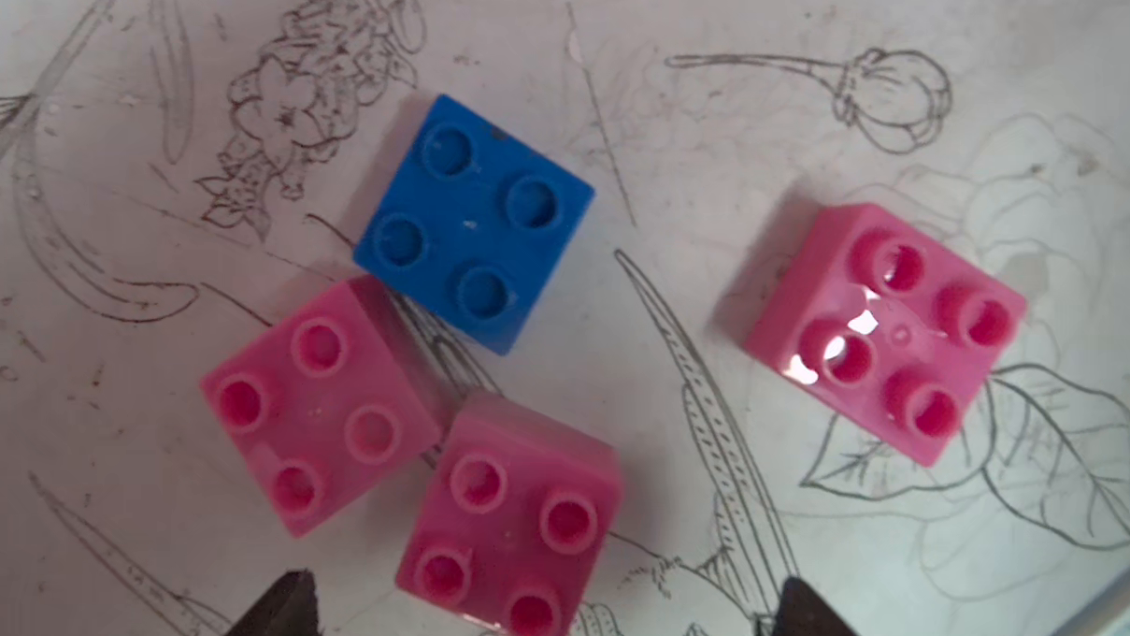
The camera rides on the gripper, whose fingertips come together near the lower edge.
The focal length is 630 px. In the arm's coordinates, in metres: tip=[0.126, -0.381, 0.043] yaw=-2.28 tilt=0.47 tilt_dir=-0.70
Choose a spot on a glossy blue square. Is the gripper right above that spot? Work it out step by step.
Glossy blue square: at (479, 214)
Where the gripper would land: (547, 570)
Error right in the image: about -0.012 m
Error up in the image: about 0.057 m
Image right, in the arm's axes = (cos(yaw), sin(yaw)) = (cos(-2.28), sin(-2.28)) = (-0.651, -0.759)
Image up, in the arm's axes = (-sin(yaw), cos(yaw)) = (0.759, -0.651)
Move = error right * image right + error up * image up = -0.012 * (-0.651, -0.759) + 0.057 * (0.759, -0.651) = (0.051, -0.028) m
Goal = tip + move = (0.126, -0.381) + (0.051, -0.028) = (0.177, -0.409) m
Length of the move = sqrt(0.051^2 + (-0.028)^2) = 0.058 m
Lined up (within 0.02 m)? 0.058 >= 0.02, so no
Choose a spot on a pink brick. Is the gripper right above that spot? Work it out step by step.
Pink brick: at (884, 327)
Where the gripper would land: (547, 570)
Error right in the image: about 0.057 m
Error up in the image: about 0.040 m
Image right, in the arm's axes = (cos(yaw), sin(yaw)) = (cos(-2.28), sin(-2.28)) = (-0.651, -0.759)
Image up, in the arm's axes = (-sin(yaw), cos(yaw)) = (0.759, -0.651)
Move = error right * image right + error up * image up = 0.057 * (-0.651, -0.759) + 0.040 * (0.759, -0.651) = (-0.007, -0.069) m
Goal = tip + move = (0.126, -0.381) + (-0.007, -0.069) = (0.119, -0.450) m
Length of the move = sqrt((-0.007)^2 + (-0.069)^2) = 0.069 m
Lined up (within 0.02 m)? 0.069 >= 0.02, so no
